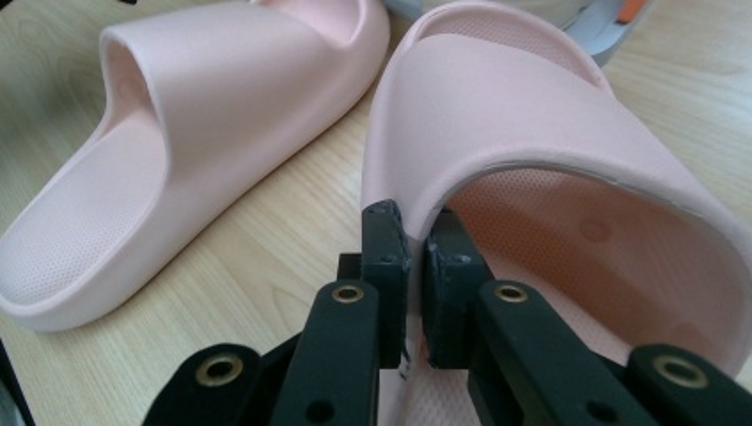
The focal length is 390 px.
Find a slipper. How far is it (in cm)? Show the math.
Position in the image: (236, 75)
Edges: (101, 50), (230, 201)
Span in pixels = sqrt((230 - 101)^2 + (201 - 50)^2) = 199 px
Actual span ≈ 9.7 cm
Distance = focal length * actual span / span in pixels = 390 * 9.7 / 199 = 19.0 cm
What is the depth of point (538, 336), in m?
0.060
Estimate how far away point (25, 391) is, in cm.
19.9
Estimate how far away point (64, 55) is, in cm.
32.2
